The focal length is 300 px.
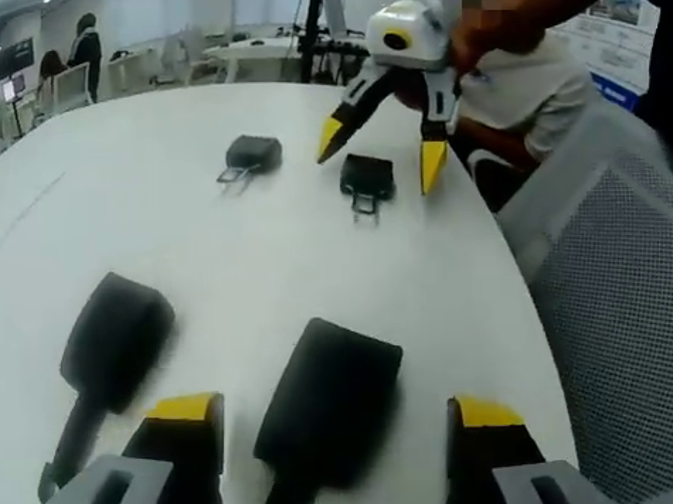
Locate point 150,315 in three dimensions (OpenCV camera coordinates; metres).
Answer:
(-0.103, 0.035, 0.141)

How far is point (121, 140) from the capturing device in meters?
0.363

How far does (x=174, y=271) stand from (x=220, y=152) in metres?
0.197

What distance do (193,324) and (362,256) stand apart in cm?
12.9

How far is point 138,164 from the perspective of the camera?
30.6cm

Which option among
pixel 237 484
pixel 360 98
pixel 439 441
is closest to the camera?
pixel 237 484

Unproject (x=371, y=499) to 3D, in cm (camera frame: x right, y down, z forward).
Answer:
(1.8, 11.8, 10.6)

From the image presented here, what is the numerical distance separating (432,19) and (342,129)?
14.6 centimetres

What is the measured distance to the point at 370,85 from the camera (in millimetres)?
272

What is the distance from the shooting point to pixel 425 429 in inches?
5.31

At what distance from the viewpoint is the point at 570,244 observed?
0.672 ft

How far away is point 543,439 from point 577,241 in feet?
0.535

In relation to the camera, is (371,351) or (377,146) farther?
(377,146)

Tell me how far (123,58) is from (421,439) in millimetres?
4102

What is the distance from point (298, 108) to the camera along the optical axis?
48.2 centimetres

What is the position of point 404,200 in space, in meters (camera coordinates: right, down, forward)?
(0.068, -0.051, 0.290)

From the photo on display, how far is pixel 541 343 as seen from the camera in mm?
179

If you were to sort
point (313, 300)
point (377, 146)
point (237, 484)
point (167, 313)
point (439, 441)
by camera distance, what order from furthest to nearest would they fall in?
point (377, 146)
point (313, 300)
point (167, 313)
point (439, 441)
point (237, 484)

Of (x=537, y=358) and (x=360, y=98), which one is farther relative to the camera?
(x=360, y=98)

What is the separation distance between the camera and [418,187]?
0.312 m

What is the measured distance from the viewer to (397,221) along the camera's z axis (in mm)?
264

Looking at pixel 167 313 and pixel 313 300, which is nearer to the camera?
pixel 167 313

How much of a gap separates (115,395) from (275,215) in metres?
0.186
